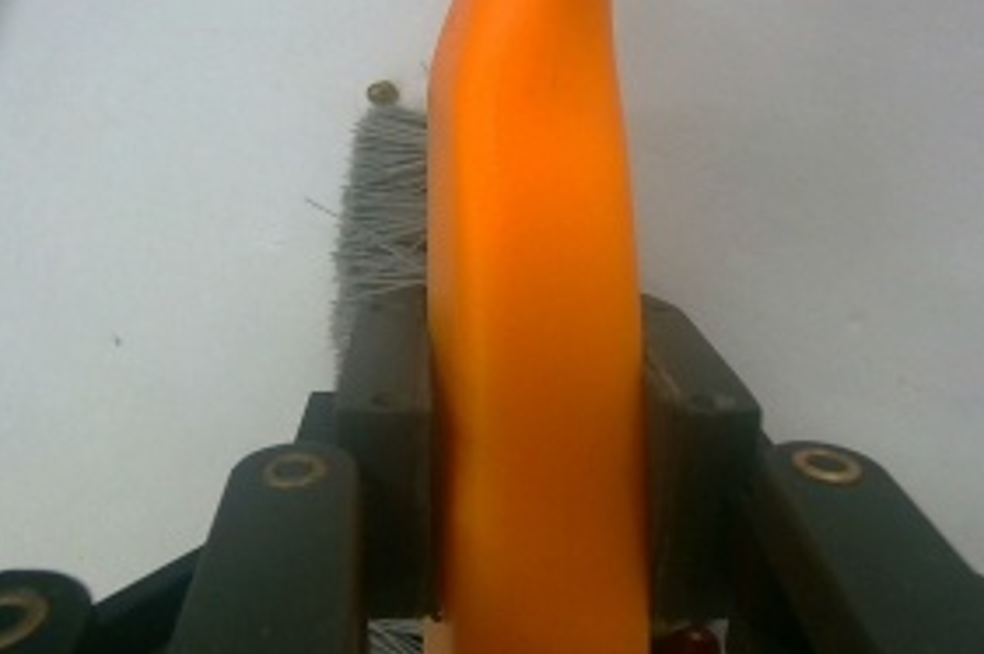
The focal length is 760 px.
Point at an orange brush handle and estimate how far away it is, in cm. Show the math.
Location: (537, 652)
Edges: (435, 360), (639, 360)
Size in the image = 639 - 435 = 204 px
Physical size ≈ 2.1 cm
Distance = focal length × physical size / size in the image = 760 × 2.1 / 204 = 7.8 cm
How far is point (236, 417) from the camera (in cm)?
15.2
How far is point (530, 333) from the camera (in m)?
0.075
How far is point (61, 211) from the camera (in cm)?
18.3
